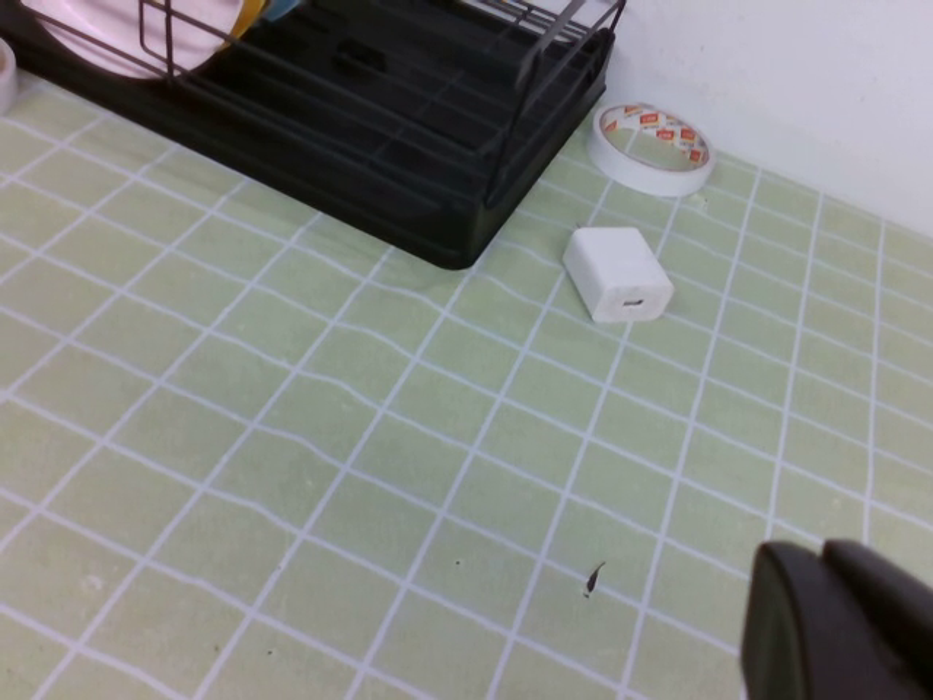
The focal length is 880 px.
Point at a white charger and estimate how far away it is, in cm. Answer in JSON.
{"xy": [620, 271], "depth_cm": 50.2}
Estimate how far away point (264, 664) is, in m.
0.333
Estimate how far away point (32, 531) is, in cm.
34.7
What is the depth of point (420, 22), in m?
0.683
